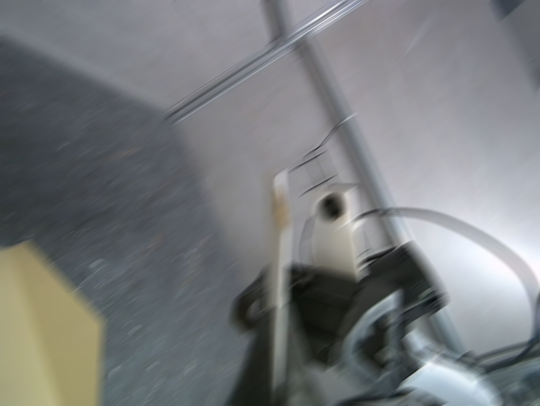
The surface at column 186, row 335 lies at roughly 0.425 m from the camera.
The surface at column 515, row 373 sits 0.588 m from the camera.
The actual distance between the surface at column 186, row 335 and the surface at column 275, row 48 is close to 0.725 m.
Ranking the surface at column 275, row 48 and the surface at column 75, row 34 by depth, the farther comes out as the surface at column 275, row 48.
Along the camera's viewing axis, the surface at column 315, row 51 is 0.645 m out.
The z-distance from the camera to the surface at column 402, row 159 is 0.638 m.
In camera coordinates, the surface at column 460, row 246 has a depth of 0.620 m.
